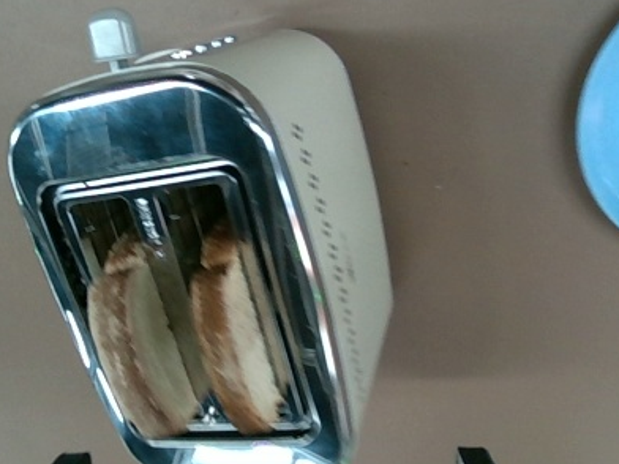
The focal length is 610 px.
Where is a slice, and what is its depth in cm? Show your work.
Position in the image: (135, 343)
Edges: (107, 259), (167, 436)
Size in the image = √((167 − 107)² + (436 − 259)²) = 187 px
Real size ≈ 9.6 cm
Depth = focal length × real size / size in the image = 610 × 9.6 / 187 = 31.3 cm
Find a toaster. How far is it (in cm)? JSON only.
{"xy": [183, 158], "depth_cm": 28.4}
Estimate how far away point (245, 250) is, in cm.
29.7
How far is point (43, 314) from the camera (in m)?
0.597
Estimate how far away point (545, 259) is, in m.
0.453
